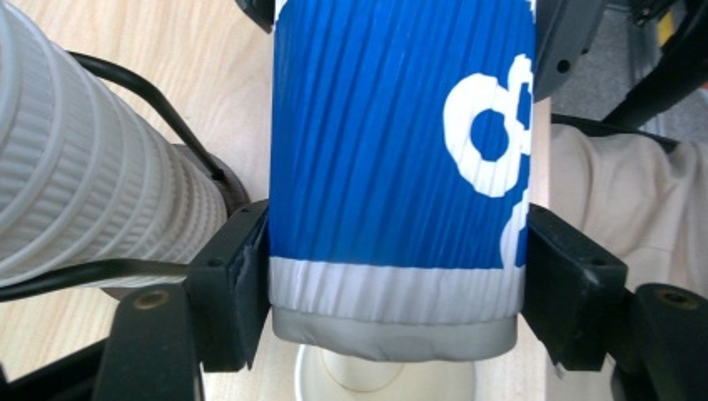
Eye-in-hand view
Work out which of point [251, 82] and the cup near [401, 167] is closer to the camera.
A. point [251, 82]
B. the cup near [401, 167]
B.
Along the optical axis, what's the offset from point [214, 101] to point [680, 127]?
A. 14 inches
B. 30 inches
B.
How far away from the viewer does point [321, 326] sit?
A. 6 inches
B. 3 inches
B.
hey which is further back, point [247, 27] or point [358, 119]
A. point [358, 119]
B. point [247, 27]
B.
What's the depth to point [535, 184]?
A. 11 inches
B. 39 inches
C. 21 inches
D. 6 inches
A.
